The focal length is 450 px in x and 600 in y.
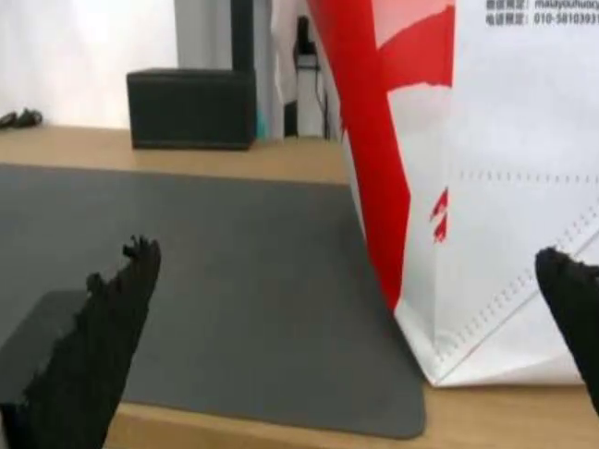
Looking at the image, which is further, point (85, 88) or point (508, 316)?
point (85, 88)

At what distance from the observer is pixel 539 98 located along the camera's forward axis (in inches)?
8.98

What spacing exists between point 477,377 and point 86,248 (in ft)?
1.146

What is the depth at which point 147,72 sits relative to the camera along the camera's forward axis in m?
0.781

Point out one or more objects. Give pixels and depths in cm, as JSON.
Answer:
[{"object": "black tissue box", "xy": [189, 107], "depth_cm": 76.8}]

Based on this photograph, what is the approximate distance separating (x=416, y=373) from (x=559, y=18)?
0.517ft

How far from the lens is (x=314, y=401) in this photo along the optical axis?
0.242 metres

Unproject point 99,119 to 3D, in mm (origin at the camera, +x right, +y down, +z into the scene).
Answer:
(-422, -165, 969)

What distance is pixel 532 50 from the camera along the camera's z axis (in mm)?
225

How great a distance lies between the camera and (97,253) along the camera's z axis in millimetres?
414

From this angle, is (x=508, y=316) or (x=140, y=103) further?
(x=140, y=103)

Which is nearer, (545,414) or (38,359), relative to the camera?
(38,359)

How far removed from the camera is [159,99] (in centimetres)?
76.7

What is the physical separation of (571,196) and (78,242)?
0.410 meters

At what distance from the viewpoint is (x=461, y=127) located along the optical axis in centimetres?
23.6

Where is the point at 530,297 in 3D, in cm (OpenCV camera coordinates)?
(12.7, 3.0, 24.4)

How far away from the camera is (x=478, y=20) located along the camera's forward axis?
226 millimetres

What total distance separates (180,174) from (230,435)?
453 mm
